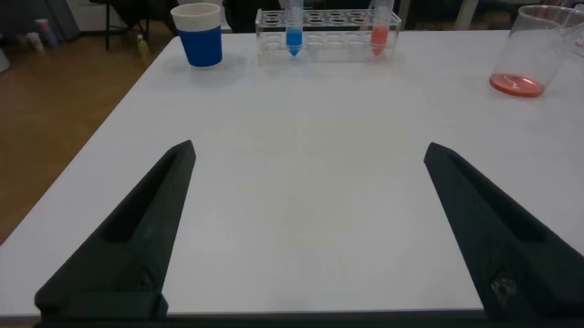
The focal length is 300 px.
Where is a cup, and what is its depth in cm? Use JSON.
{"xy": [195, 16], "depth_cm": 43.5}
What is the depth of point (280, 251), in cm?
24.8
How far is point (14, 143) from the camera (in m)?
1.538
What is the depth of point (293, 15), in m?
0.463
